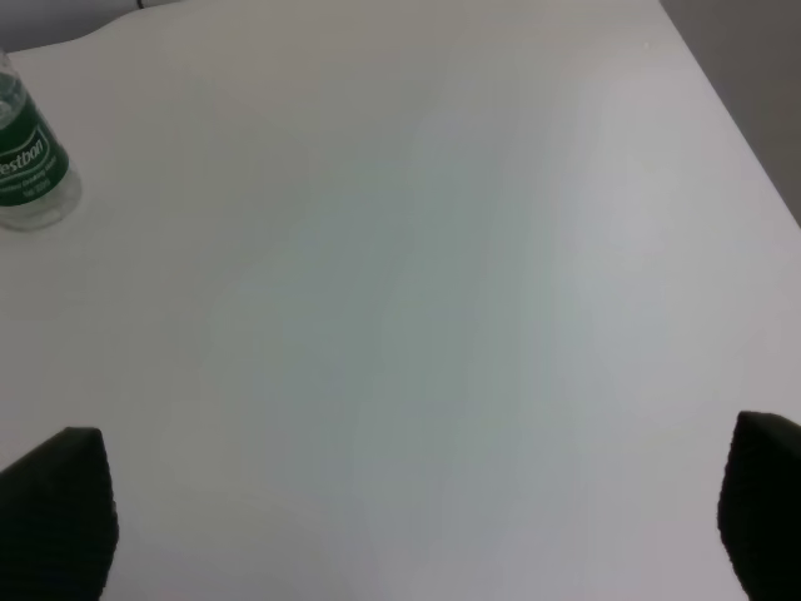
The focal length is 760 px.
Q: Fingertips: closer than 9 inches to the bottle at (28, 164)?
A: Nope
